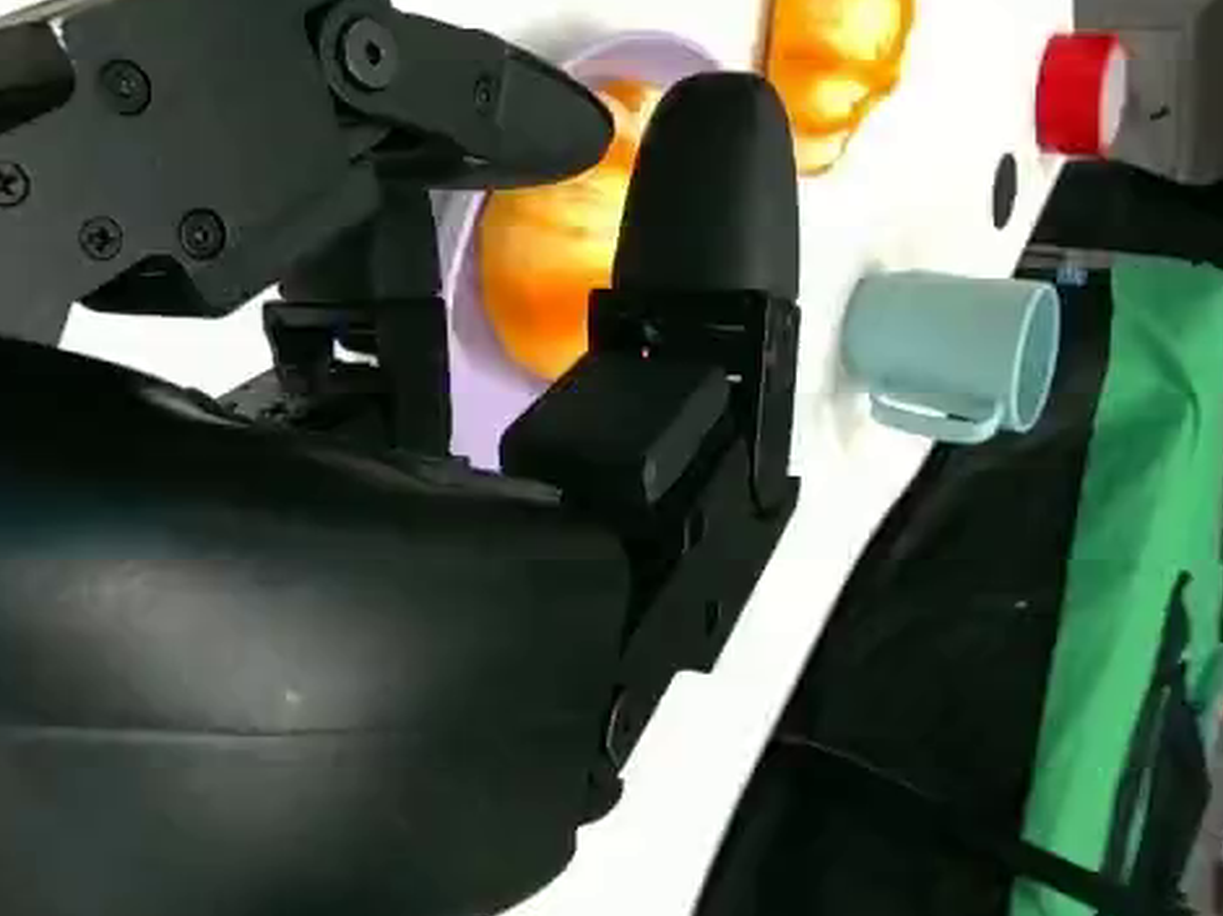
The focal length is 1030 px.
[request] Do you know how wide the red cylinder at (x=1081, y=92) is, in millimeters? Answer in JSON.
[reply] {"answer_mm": 71}
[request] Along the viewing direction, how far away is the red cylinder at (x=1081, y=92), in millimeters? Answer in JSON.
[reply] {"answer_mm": 772}
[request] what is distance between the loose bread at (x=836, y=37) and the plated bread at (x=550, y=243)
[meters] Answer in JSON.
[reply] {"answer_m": 0.195}
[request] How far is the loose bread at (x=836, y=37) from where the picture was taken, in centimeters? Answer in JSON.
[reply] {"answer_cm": 42.5}
